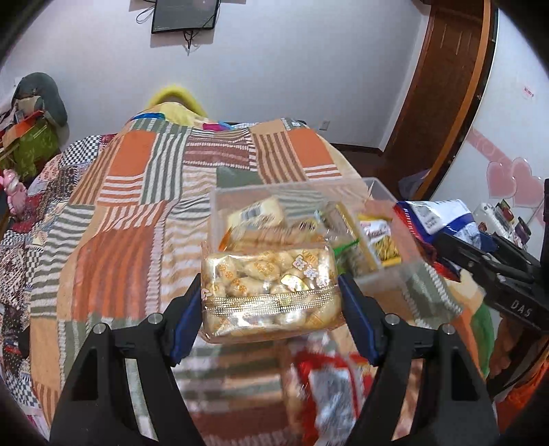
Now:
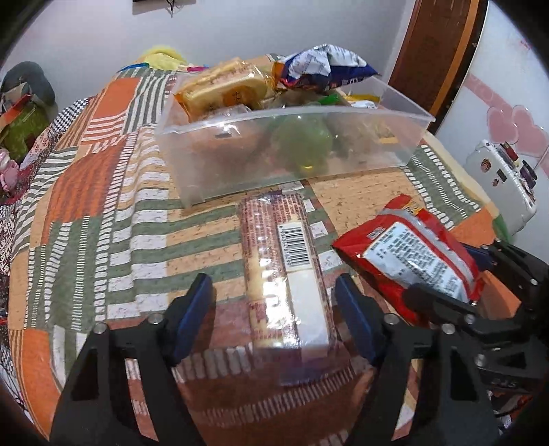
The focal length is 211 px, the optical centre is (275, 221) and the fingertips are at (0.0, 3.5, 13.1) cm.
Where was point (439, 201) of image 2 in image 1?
[426, 314]
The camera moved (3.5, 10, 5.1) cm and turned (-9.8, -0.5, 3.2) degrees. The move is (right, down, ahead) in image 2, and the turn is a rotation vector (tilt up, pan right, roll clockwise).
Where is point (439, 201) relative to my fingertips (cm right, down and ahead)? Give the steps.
Match in image 1: (426, 314)
Lens distortion: too large to triangulate
Depth by eye ≈ 18.0 cm
Right of the camera ≈ 18.0 cm
Down from the camera ≈ -2.2 cm
From the fingertips = (right, down, depth) - fingertips = (18.0, -2.2, 18.0) - (0.0, 3.5, 13.1) = (18.0, -5.7, 4.9) cm
Between the fingers? no
